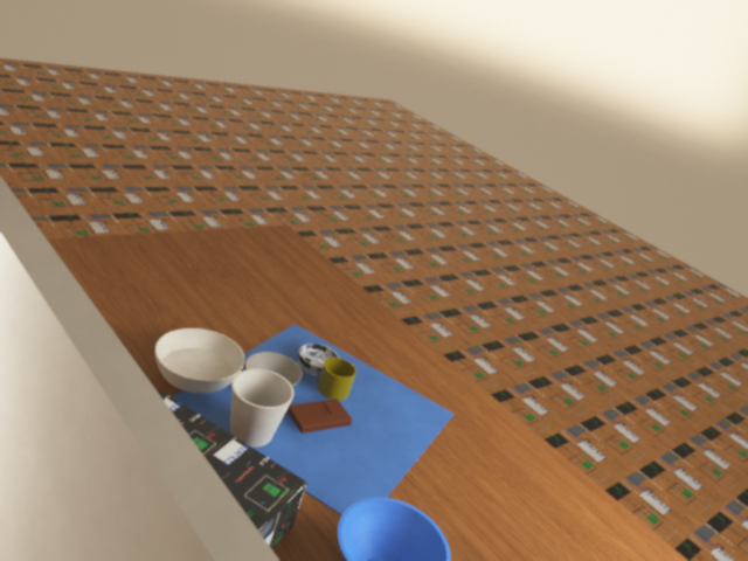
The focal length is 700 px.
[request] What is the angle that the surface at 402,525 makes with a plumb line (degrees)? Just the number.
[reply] 35
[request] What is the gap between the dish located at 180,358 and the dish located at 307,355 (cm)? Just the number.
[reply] 10.6
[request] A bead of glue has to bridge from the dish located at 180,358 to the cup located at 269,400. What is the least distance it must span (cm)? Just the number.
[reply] 4.7
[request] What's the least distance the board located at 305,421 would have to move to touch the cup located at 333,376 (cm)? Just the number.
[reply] 0.9
